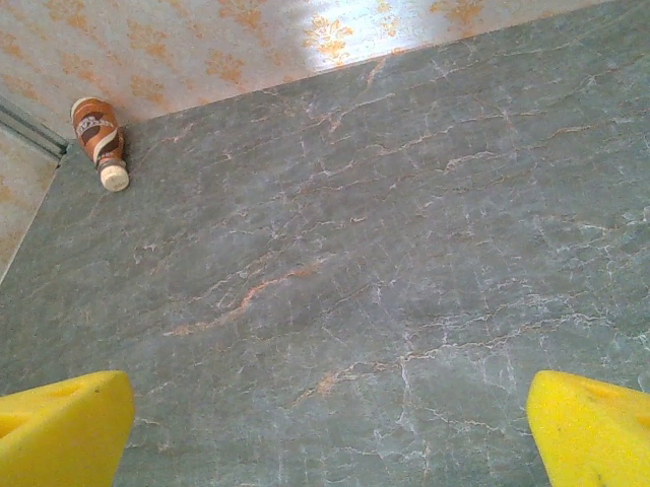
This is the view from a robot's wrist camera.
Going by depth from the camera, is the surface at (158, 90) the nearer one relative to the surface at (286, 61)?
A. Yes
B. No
B. No
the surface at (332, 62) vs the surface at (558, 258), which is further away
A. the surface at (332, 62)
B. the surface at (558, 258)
A. the surface at (332, 62)
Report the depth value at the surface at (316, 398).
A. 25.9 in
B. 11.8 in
B. 11.8 in
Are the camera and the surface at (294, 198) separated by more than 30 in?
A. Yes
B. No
B. No
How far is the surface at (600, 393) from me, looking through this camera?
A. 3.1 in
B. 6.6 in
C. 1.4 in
A. 3.1 in
